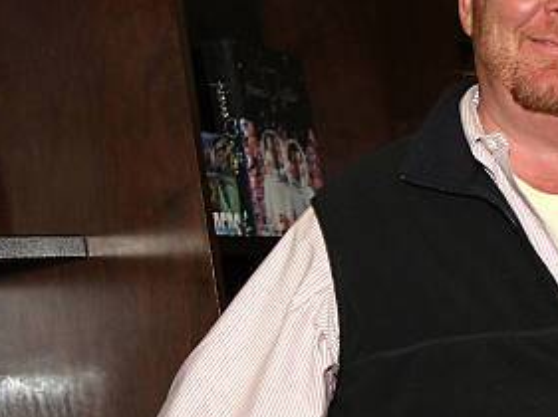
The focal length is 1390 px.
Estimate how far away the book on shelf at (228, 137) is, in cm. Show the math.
Opposite edges: (214, 39), (233, 237)
Real span: about 27.5 cm
Span in the image = sqrt((233 - 214)^2 + (237 - 39)^2) = 199 px
Depth = focal length * real span / span in the image = 1390 * 27.5 / 199 = 192.1 cm
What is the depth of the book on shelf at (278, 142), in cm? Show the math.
Opposite edges: (263, 49), (285, 231)
Real span: about 26.7 cm
Span in the image = sqrt((285 - 263)^2 + (231 - 49)^2) = 183 px
Depth = focal length * real span / span in the image = 1390 * 26.7 / 183 = 202.8 cm
